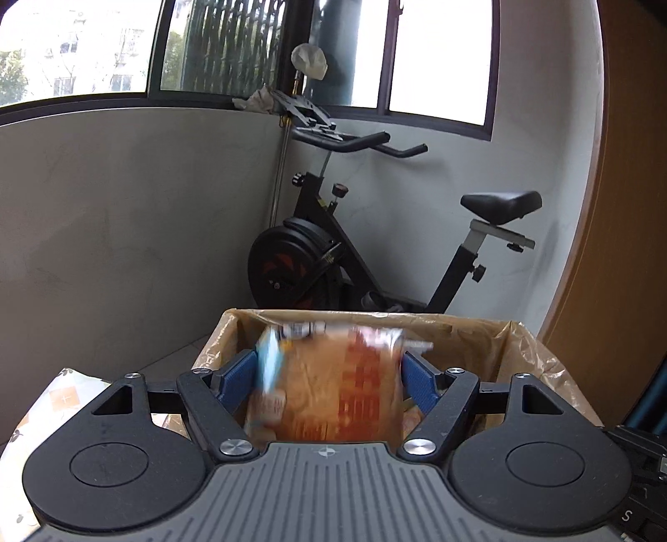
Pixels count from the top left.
1. Using depth, how far is the surface at (305, 248) from the surface at (423, 252)? Roughly is fine.
Somewhere around 462 mm.
2. Which lies at a shorter distance from the camera: the surface at (180, 471) or the surface at (369, 251)?
The surface at (180, 471) is closer.
3. How far is the surface at (214, 366) from the surface at (352, 82)? Roughly is fine.
About 1494 mm.
4. which of the surface at (119, 259) and the surface at (423, 252) does the camera see from farther away
It would be the surface at (423, 252).
5. Find the depth of the surface at (214, 366). Roughly is fine.
Looks like 202 mm.
6. What's the camera depth reading for the surface at (352, 82)? Roughly is fine.
Depth: 1284 mm.
7. What is the direct line distance between the surface at (119, 259) and the surface at (180, 471)? Roughly is fine.
About 1082 mm apart.
8. Estimate the distance between the camera and the surface at (305, 248). Roughly is fine.
Maybe 1133 mm.
